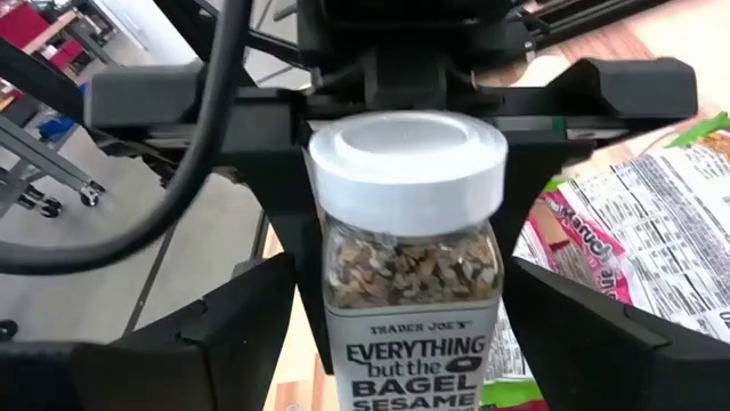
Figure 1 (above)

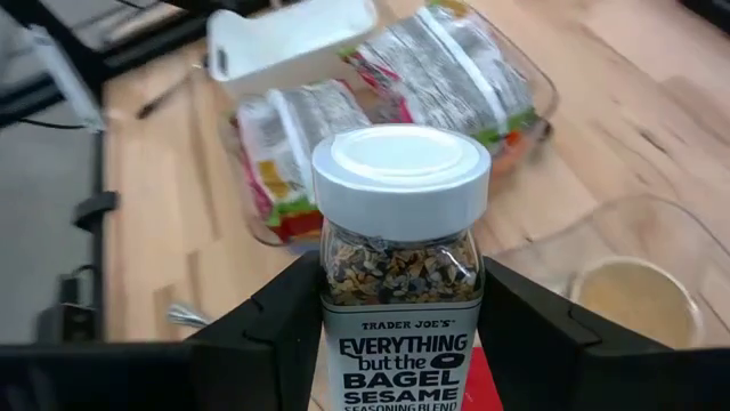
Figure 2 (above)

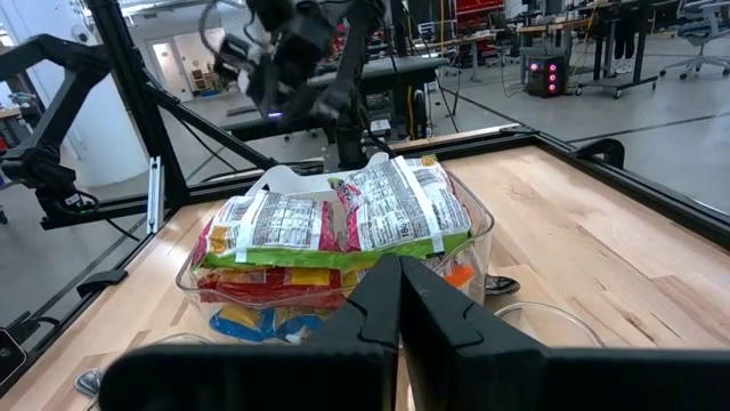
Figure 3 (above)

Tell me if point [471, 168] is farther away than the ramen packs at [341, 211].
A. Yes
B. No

A. Yes

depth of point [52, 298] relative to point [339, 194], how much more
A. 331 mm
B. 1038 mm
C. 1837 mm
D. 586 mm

C. 1837 mm

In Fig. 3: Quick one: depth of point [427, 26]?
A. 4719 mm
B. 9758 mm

A. 4719 mm

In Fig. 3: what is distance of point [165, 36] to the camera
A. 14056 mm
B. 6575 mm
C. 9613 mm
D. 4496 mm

D. 4496 mm

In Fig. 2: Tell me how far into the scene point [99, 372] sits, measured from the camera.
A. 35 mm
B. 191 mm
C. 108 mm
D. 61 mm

A. 35 mm

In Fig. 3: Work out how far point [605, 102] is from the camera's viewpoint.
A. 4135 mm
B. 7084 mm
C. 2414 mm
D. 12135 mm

A. 4135 mm

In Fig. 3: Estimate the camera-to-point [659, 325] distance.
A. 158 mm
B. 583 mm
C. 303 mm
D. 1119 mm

C. 303 mm

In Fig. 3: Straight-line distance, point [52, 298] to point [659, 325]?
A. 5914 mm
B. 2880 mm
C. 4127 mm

B. 2880 mm

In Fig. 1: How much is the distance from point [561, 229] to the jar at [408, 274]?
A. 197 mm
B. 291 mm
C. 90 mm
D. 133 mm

A. 197 mm

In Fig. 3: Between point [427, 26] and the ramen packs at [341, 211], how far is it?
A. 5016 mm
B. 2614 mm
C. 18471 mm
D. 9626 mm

A. 5016 mm

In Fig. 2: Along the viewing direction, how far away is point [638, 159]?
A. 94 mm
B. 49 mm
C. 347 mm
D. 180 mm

C. 347 mm

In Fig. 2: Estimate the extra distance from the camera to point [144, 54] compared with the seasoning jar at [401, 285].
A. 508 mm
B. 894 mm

A. 508 mm

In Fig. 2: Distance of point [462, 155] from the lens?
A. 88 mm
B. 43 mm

A. 88 mm

